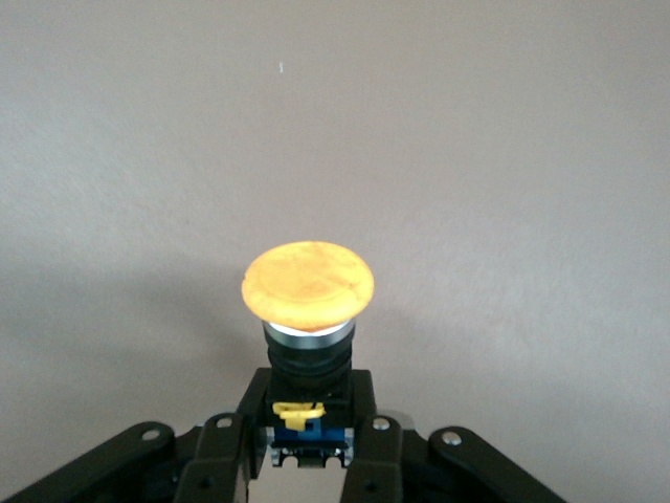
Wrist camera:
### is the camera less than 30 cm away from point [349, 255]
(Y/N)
Y

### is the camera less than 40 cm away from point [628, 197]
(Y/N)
Y

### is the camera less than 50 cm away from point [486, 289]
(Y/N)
Y

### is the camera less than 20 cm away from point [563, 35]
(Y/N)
N

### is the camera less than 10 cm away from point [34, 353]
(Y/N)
N

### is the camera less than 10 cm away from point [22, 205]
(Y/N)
N

